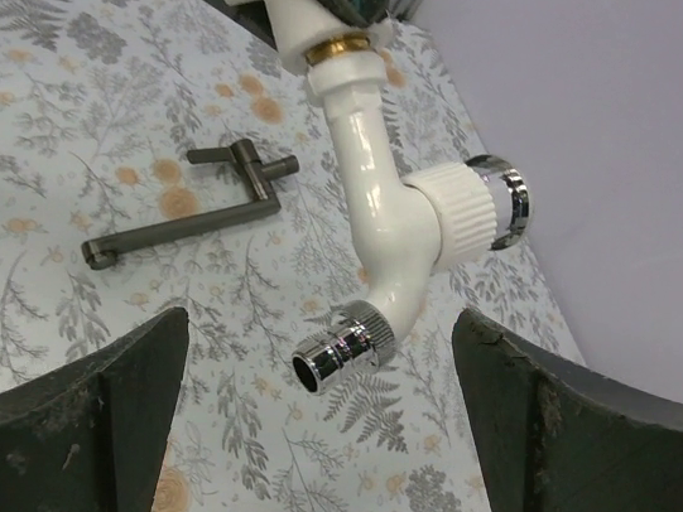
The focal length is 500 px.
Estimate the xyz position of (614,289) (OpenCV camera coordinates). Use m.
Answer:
(0.331, 0.041, 0.607)

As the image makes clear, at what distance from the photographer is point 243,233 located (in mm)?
498

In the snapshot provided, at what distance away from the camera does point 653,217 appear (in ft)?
1.856

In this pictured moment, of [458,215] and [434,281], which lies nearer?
[458,215]

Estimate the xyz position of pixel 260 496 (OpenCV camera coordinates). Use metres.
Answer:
(-0.065, 0.194, 0.392)

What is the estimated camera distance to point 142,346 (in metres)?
0.112

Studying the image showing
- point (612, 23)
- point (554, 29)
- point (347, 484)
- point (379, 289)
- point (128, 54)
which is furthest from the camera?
point (554, 29)

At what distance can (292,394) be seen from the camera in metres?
0.443

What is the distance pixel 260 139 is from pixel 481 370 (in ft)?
1.604

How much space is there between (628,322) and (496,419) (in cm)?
57.2

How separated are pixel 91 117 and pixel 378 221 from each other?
43.6 centimetres

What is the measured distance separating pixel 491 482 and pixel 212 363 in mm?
341

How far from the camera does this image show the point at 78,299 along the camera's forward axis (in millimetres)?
399

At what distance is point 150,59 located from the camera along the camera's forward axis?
21.64 inches

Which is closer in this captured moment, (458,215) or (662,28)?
(458,215)

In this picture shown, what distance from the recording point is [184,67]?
567 millimetres

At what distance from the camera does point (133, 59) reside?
1.767 feet

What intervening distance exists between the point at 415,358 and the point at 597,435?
0.458m

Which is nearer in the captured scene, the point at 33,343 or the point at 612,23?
the point at 33,343

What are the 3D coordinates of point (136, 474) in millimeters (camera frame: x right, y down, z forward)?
(-46, 49, 108)

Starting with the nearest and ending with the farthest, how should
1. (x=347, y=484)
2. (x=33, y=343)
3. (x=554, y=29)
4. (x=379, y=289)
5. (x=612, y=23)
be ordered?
1. (x=379, y=289)
2. (x=33, y=343)
3. (x=347, y=484)
4. (x=612, y=23)
5. (x=554, y=29)

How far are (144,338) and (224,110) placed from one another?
493mm

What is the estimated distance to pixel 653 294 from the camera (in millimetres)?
571
